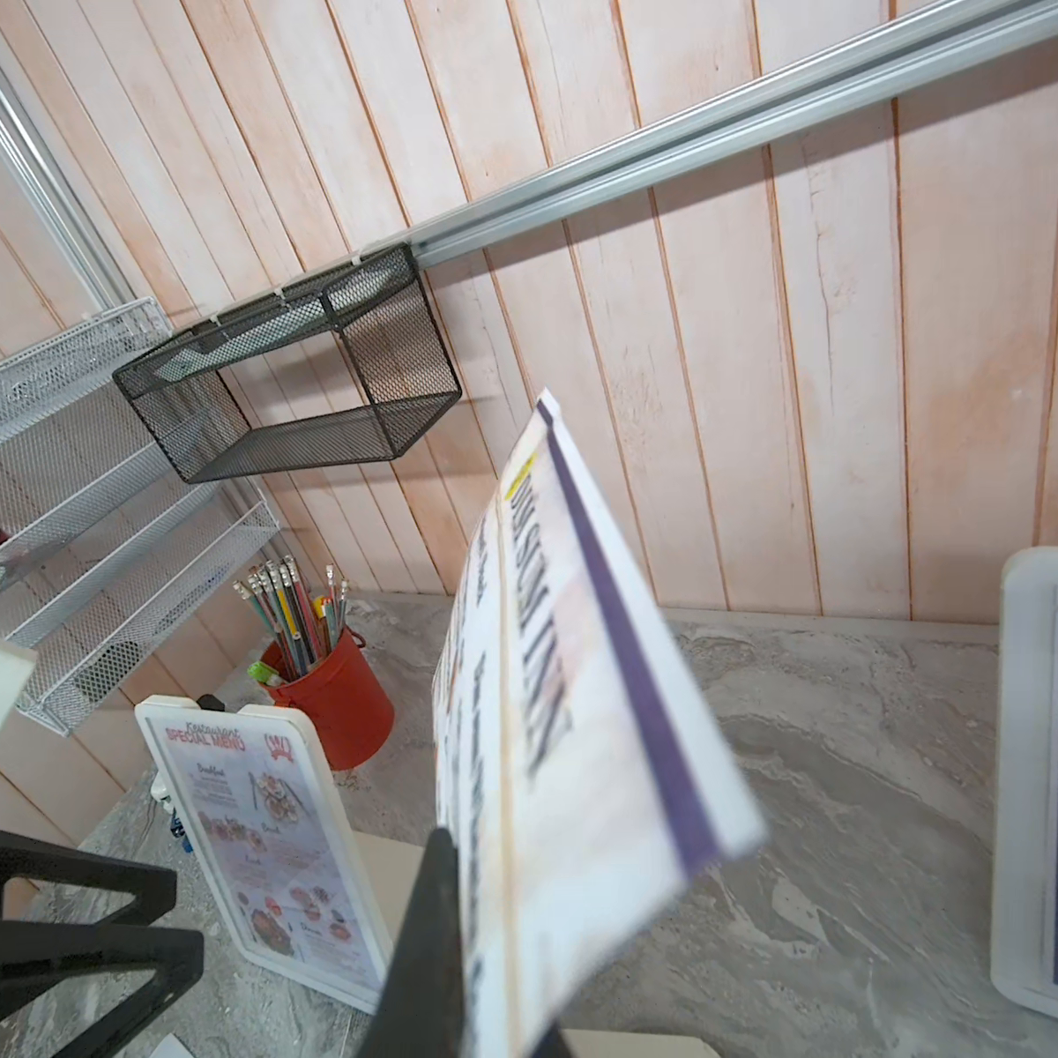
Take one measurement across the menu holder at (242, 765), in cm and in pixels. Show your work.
Actual size ~ 22.1 cm
Opposite edges: (220, 713), (344, 1002)
Size in pixels = sqrt((344 - 220)**2 + (1002 - 713)**2) = 314 px
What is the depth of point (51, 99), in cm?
65.6
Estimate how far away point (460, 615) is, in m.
0.131
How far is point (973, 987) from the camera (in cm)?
30.2
